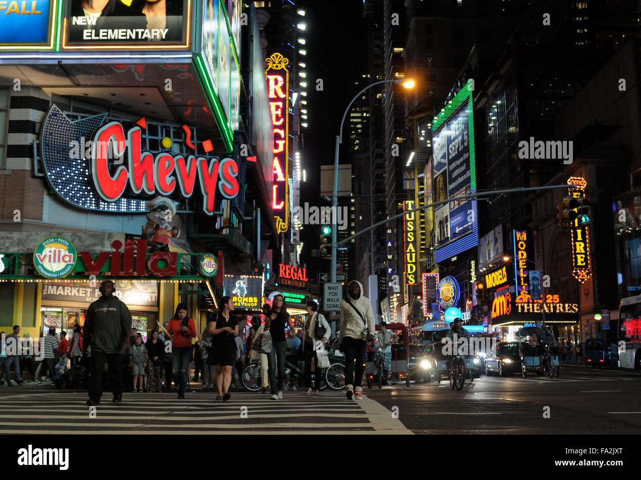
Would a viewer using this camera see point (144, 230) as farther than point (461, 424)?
Yes

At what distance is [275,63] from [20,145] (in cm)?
4588

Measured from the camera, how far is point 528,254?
77.8m

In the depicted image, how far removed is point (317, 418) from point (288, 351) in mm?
11769

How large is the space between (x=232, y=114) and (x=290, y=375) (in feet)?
56.4

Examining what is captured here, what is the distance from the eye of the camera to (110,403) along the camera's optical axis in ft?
41.0

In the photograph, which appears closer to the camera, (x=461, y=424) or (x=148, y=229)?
(x=461, y=424)

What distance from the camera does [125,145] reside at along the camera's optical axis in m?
26.0

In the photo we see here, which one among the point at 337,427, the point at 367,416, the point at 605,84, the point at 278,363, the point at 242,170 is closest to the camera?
the point at 337,427

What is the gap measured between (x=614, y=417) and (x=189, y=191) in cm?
2009

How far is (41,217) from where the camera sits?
80.2 ft

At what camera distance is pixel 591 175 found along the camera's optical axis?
62.3 m

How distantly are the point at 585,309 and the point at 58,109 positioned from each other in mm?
50090

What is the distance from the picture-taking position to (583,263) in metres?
58.5

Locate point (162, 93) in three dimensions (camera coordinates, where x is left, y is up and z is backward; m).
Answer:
(5.69, 5.27, -26.01)

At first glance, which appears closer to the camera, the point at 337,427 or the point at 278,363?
the point at 337,427

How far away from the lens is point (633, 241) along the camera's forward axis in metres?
47.0

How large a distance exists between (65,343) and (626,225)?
124 ft

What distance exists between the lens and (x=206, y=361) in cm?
2016

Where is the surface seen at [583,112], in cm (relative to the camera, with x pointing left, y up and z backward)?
(-2680, 1306, -7389)

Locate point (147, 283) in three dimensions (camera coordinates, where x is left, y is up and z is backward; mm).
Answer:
(7100, -1775, -29638)

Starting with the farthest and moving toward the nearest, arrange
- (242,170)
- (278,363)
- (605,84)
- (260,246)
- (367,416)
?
1. (605,84)
2. (260,246)
3. (242,170)
4. (278,363)
5. (367,416)

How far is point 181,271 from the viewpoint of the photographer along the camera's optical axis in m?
26.8
